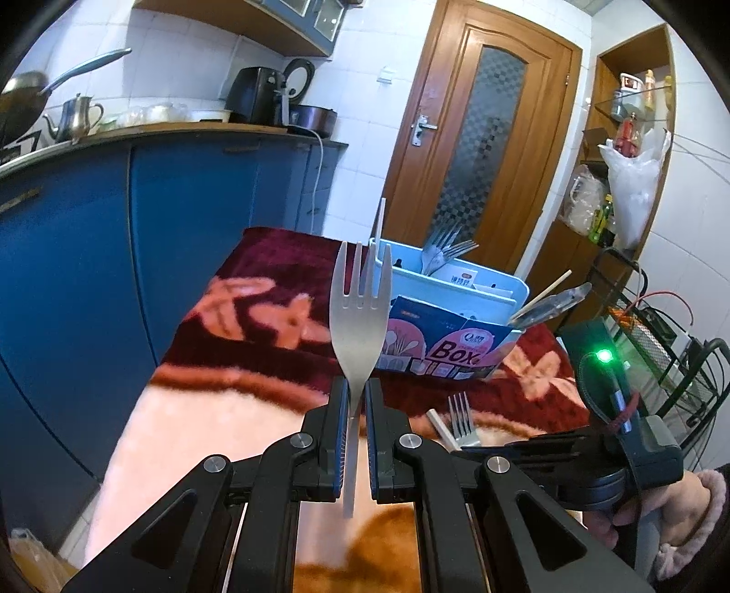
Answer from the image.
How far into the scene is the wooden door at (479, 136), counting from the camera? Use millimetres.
1153mm.
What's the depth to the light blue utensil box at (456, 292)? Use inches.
9.0in.
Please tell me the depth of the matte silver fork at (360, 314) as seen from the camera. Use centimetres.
11.9cm.
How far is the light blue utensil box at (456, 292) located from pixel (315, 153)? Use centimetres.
114.4cm.
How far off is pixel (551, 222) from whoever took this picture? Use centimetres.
119.9cm.
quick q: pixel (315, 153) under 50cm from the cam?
Nope.
